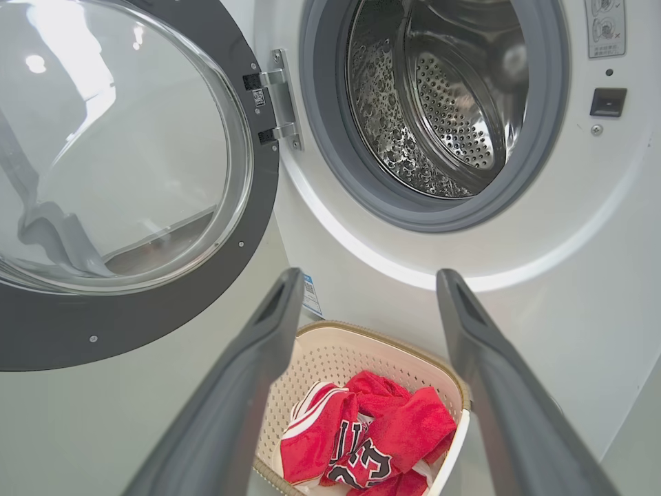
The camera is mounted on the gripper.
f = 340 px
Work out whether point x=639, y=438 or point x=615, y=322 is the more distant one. Point x=639, y=438
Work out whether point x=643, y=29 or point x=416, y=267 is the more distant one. Point x=416, y=267
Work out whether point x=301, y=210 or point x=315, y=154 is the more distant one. Point x=301, y=210
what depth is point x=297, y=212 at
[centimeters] 61.4 cm
